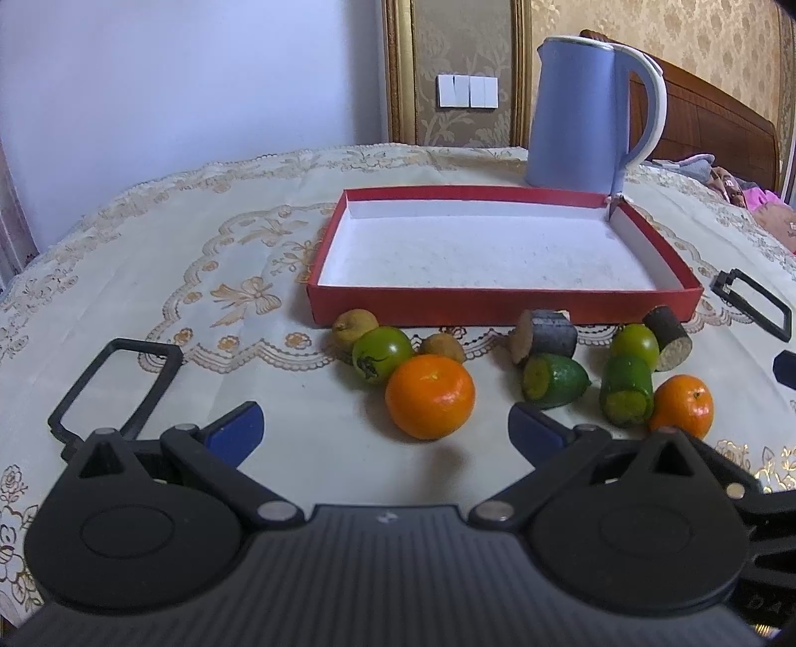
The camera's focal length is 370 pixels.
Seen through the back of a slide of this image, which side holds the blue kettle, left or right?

left

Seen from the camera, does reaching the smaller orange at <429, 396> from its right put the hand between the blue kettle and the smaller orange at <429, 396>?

yes

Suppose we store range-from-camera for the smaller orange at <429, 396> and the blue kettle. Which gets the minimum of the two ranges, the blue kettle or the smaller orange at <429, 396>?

the smaller orange

